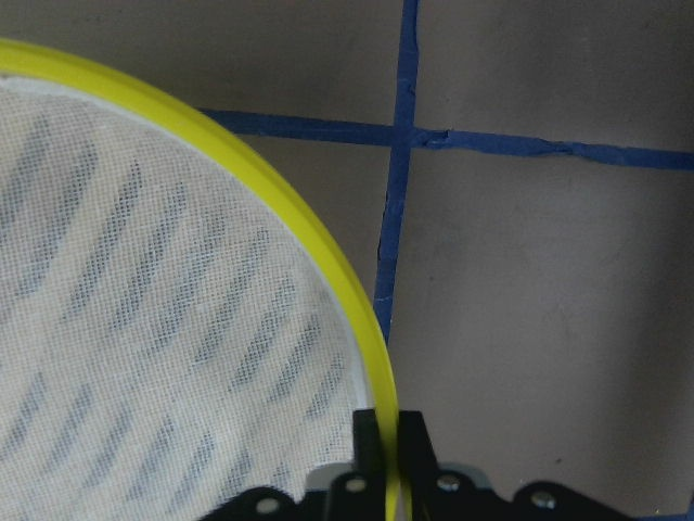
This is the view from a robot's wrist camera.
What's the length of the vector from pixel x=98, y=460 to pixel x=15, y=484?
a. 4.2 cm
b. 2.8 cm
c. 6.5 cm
b
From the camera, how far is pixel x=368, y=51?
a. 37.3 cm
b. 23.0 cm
b
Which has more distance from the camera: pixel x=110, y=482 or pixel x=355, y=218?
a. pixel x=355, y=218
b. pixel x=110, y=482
a
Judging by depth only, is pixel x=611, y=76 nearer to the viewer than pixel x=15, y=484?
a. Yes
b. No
b
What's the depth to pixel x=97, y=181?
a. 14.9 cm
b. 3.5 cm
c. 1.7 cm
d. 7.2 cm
a
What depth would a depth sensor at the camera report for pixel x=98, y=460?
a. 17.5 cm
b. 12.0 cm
a
